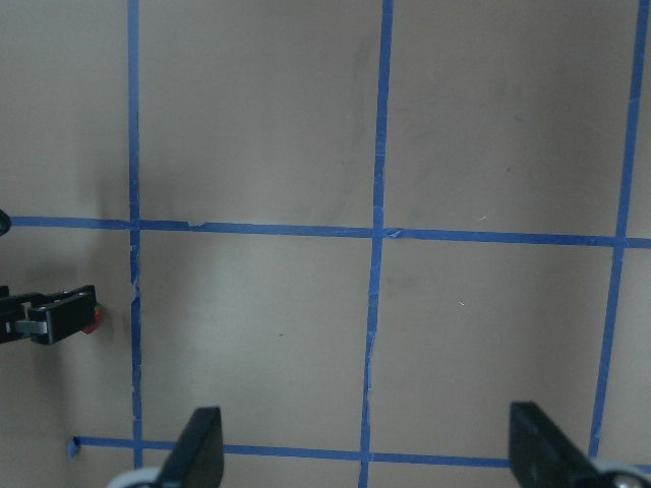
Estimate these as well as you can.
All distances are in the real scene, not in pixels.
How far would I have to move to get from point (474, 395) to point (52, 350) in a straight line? 43.8cm
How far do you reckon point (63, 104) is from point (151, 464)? 38.0cm
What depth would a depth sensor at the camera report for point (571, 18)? 43.8cm
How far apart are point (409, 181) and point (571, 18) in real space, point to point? 21.1cm
